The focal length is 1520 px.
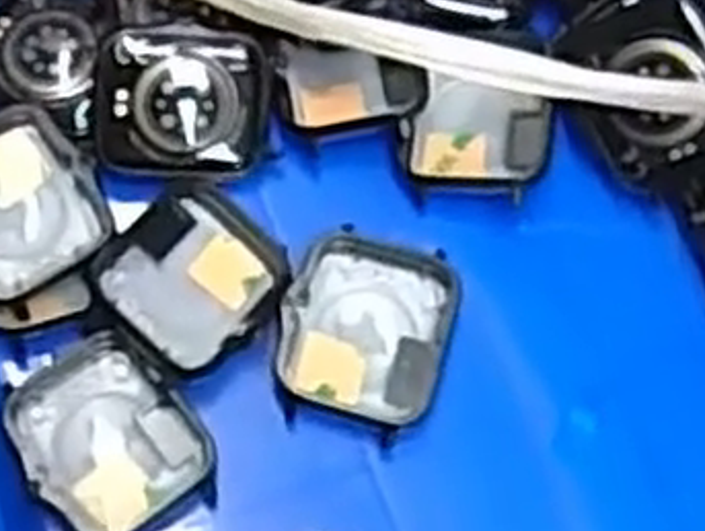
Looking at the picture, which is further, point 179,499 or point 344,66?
point 344,66

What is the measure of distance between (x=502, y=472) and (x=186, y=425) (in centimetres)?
7.7

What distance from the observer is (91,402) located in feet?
1.152

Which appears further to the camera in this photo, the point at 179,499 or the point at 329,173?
the point at 329,173

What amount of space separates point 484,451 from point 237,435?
59 millimetres

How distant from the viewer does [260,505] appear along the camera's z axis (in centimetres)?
35.3

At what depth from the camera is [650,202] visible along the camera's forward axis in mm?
377

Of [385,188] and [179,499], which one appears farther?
[385,188]

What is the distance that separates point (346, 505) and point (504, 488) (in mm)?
40

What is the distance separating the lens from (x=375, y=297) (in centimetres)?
36.6

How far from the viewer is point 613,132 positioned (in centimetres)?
37.0

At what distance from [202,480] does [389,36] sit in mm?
109

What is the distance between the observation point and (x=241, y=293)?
0.365m

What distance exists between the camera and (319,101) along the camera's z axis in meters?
0.384

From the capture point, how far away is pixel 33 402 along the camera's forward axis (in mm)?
348

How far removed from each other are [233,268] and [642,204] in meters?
0.100

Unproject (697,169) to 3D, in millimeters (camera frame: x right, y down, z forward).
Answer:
(81, -23, 371)

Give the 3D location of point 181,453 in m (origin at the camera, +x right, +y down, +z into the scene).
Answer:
(-0.039, 0.043, 0.348)

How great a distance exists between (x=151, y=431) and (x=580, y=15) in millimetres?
149

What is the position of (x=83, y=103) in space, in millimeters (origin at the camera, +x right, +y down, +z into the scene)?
(-66, -40, 370)

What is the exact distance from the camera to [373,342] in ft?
1.194
